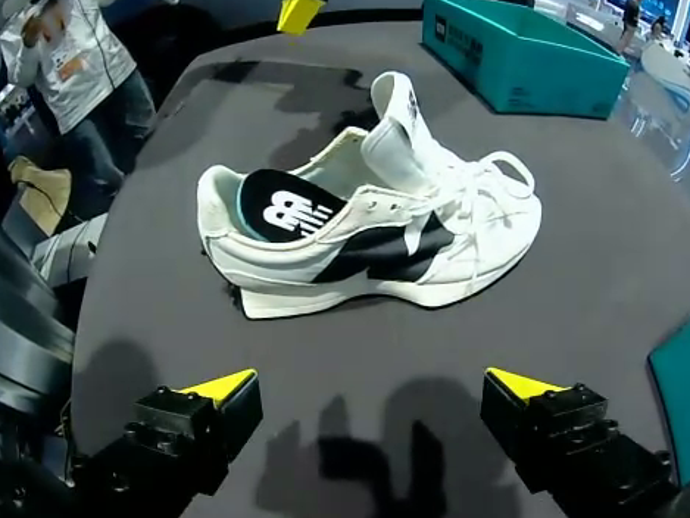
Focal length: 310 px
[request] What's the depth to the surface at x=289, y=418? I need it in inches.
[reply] 8.4 inches
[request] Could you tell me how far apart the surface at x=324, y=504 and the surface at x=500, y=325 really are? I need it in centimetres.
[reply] 20.1 centimetres
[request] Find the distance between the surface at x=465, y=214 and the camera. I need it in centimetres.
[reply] 21.3 centimetres
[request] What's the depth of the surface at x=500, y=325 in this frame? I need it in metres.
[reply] 0.236 metres
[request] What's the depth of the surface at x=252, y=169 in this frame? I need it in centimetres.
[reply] 37.3 centimetres
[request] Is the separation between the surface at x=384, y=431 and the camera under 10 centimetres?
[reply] no
